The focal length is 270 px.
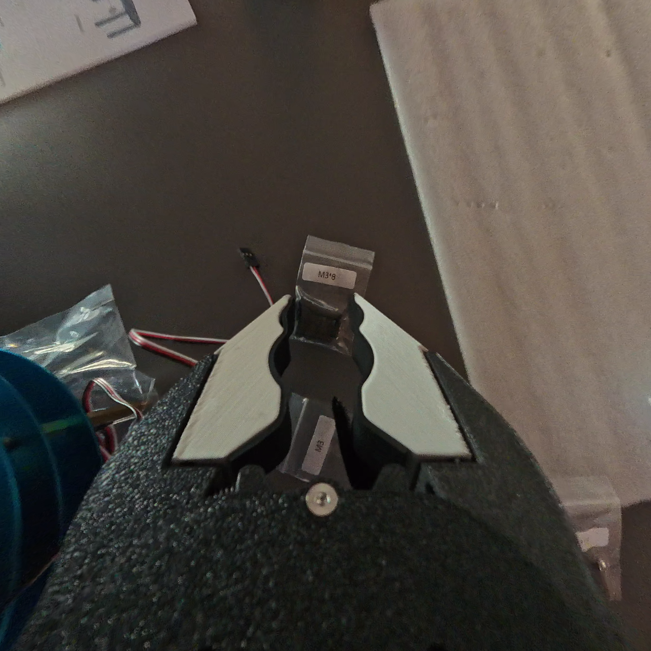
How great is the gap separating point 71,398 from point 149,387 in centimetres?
4.4

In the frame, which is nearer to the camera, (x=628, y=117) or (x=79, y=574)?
(x=79, y=574)

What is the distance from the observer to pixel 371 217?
0.160m

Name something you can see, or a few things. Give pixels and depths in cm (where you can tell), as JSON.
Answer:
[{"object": "white foam sheet", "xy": [528, 211], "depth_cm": 15.4}, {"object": "small clear bag", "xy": [334, 278]}]

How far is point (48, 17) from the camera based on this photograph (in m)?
0.179

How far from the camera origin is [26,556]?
2.94 inches

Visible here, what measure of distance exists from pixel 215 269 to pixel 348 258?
0.255 ft

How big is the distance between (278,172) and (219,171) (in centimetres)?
3.6

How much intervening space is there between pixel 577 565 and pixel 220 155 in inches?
8.53

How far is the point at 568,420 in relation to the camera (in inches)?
5.60

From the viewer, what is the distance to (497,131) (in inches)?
6.28

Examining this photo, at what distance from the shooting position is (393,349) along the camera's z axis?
0.312 feet

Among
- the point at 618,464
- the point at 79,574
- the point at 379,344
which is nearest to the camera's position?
the point at 79,574

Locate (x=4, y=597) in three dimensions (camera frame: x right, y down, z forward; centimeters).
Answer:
(-8.2, 6.9, 7.0)

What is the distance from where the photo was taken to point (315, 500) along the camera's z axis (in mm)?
53

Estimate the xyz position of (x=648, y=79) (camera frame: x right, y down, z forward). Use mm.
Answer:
(188, -143, 159)

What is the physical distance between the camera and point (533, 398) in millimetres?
144

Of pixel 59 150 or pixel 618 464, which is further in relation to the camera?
pixel 59 150
